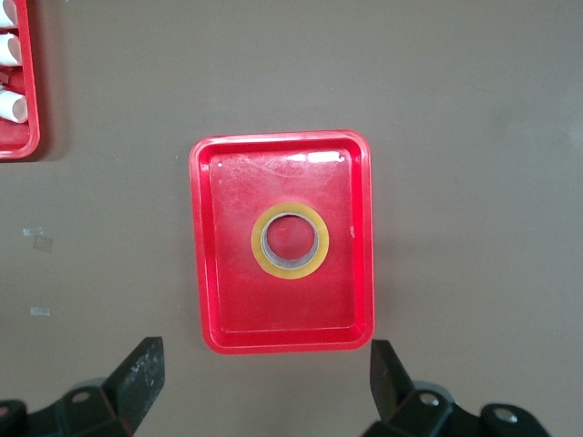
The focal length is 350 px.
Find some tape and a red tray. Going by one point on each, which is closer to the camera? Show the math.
Tape: at (286, 269), depth ≈ 51.3 cm
Red tray: at (284, 304), depth ≈ 56.6 cm
Depths: 51.3 < 56.6
Closer: tape
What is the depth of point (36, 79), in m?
0.54
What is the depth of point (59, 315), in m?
0.57
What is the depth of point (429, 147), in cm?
54.1
